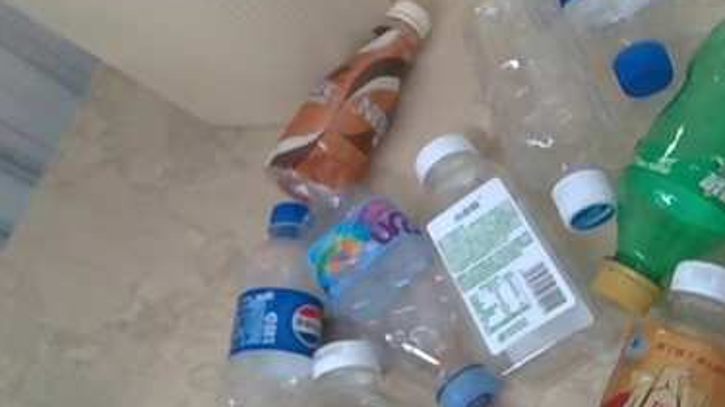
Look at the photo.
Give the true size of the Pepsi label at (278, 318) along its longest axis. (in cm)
It measures roughly 5.5 centimeters.

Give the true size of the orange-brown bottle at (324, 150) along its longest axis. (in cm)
It measures roughly 16.7 centimeters.

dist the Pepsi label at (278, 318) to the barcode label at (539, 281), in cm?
Best guess: 16.4 centimeters.

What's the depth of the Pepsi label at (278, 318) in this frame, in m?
Its depth is about 0.470 meters.

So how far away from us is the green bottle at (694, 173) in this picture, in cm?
It's 36.3 centimeters away.

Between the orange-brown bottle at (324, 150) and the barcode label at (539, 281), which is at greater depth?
The orange-brown bottle, by depth.

